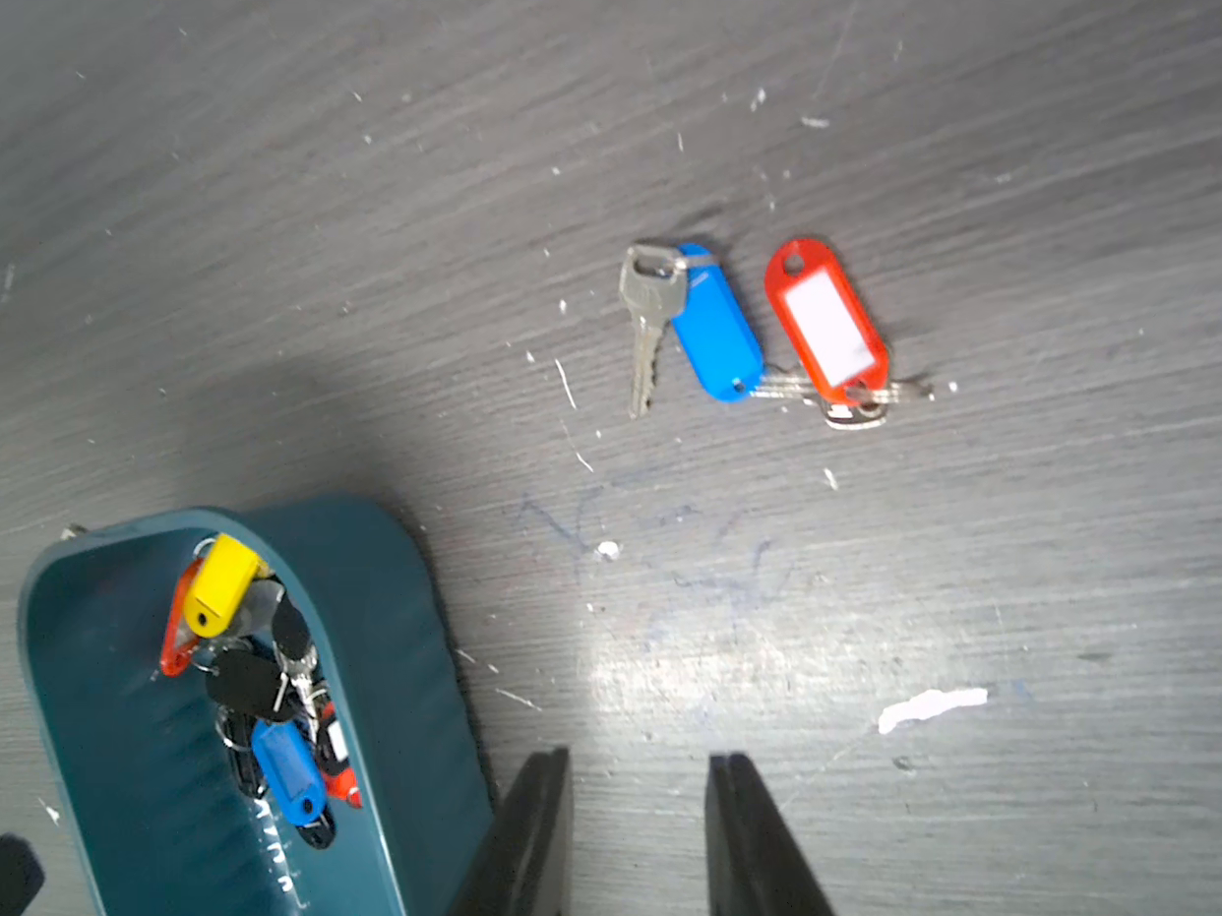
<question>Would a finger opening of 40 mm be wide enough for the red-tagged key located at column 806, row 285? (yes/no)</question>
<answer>Yes</answer>
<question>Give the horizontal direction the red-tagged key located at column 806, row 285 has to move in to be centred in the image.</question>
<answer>Left</answer>
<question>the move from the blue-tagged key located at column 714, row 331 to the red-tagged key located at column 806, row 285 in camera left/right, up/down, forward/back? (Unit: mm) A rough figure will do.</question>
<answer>26 mm right; 11 mm up; 10 mm back</answer>
